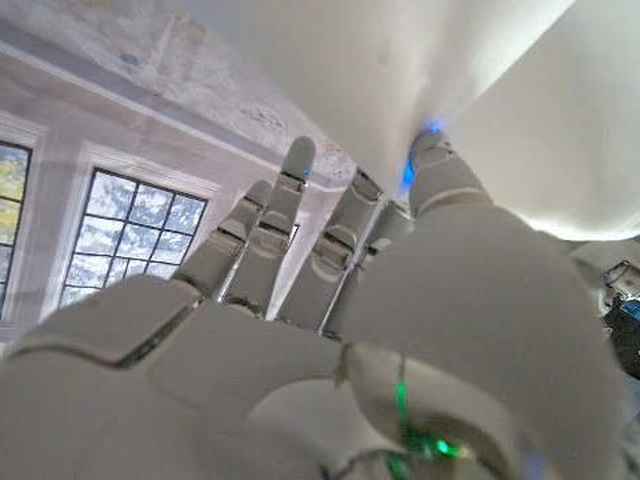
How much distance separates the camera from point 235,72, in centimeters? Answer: 47.1
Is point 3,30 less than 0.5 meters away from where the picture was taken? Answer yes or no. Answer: yes
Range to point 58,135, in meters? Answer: 0.369
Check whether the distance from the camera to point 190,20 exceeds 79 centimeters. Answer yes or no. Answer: no
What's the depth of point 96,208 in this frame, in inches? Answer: 17.1
